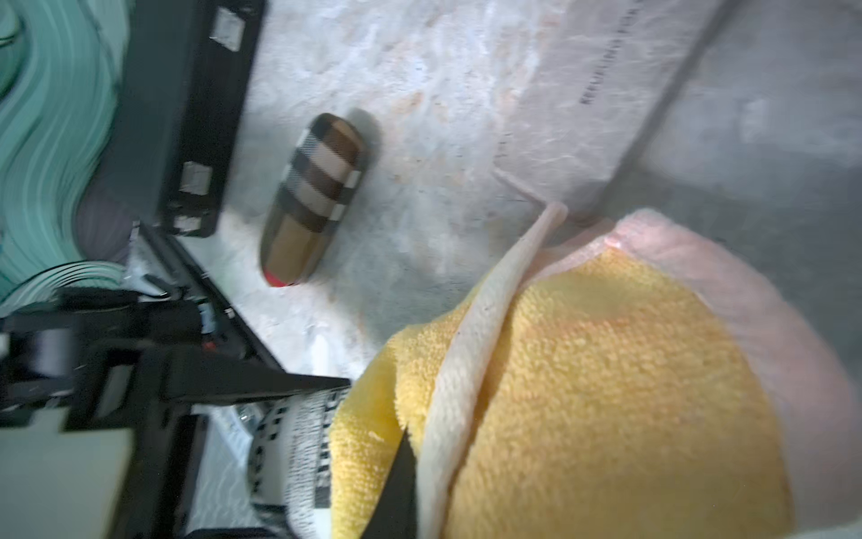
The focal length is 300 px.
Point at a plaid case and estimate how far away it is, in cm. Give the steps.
Pixel: (324, 171)
Edge pixels: (274, 285), (346, 121)
Size in the image = √((346 - 274)² + (285 - 121)²) = 179 px
Physical size ≈ 15.6 cm
Depth = focal length · physical size / size in the image = 300 · 15.6 / 179 = 26.1 cm
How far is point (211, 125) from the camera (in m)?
0.363
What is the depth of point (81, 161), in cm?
46.9
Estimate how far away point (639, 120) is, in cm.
15.1
